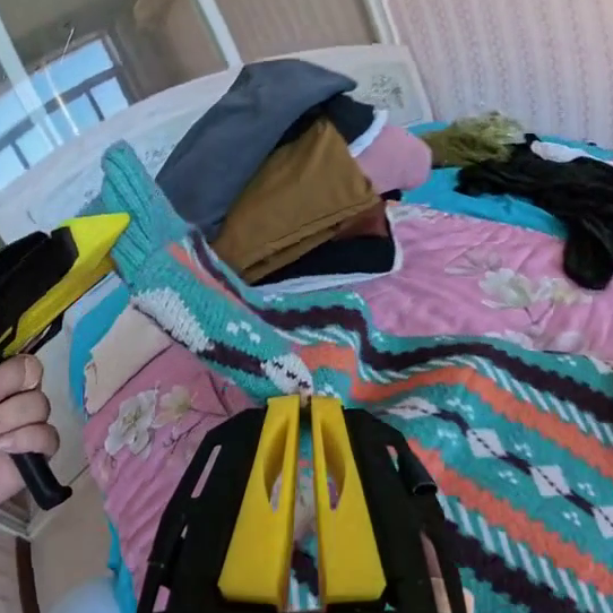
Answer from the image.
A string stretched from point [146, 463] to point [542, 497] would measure 18.4 inches.
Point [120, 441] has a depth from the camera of 16.2 inches.
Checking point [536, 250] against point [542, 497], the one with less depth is point [542, 497].
